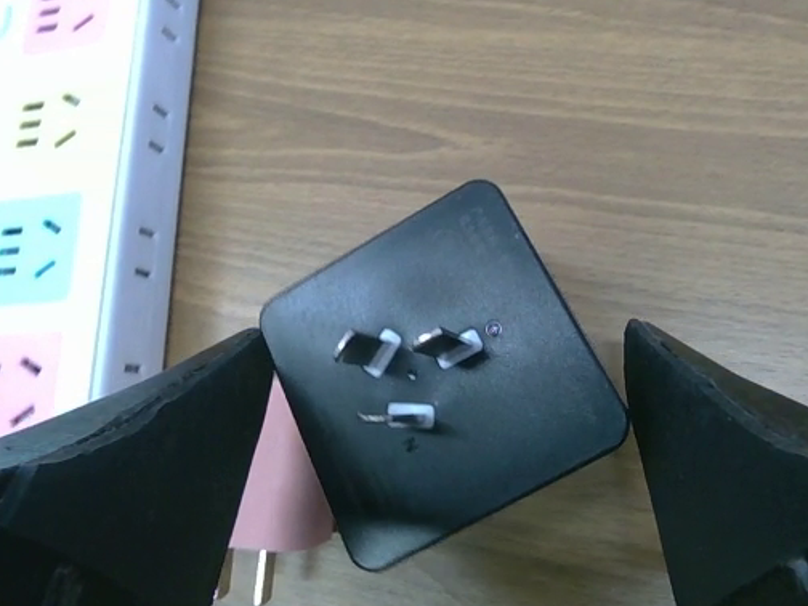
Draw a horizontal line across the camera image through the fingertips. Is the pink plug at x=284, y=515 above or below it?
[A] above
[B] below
[B] below
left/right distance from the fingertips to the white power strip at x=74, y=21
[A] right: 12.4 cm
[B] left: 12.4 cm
[B] left: 12.4 cm
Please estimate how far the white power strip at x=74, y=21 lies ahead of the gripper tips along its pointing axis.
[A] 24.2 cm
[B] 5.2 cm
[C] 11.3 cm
[C] 11.3 cm
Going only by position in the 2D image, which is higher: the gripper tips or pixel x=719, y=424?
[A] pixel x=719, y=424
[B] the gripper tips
[B] the gripper tips
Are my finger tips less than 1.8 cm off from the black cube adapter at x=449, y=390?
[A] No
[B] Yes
[A] No
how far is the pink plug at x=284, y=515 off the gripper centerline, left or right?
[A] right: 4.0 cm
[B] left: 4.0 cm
[B] left: 4.0 cm
